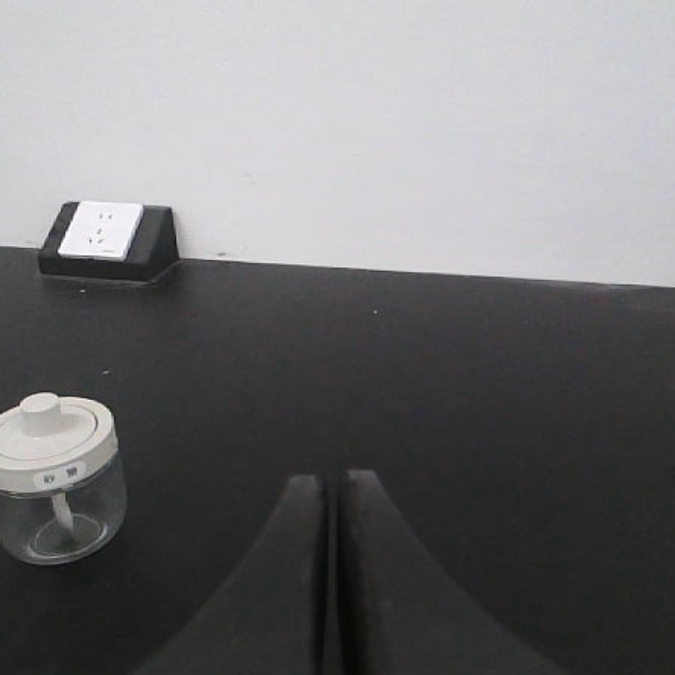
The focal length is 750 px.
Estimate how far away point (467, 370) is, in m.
0.684
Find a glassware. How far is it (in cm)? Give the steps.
Position in the image: (49, 479)
Edge pixels: (33, 396), (74, 561)
Size in the image = sqrt((74 - 33)^2 + (561 - 396)^2) = 170 px
Real size ≈ 10.6 cm
Distance from the camera = focal length * real size / size in the image = 750 * 10.6 / 170 = 46.8 cm
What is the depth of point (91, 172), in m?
0.954
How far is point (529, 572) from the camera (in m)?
0.457
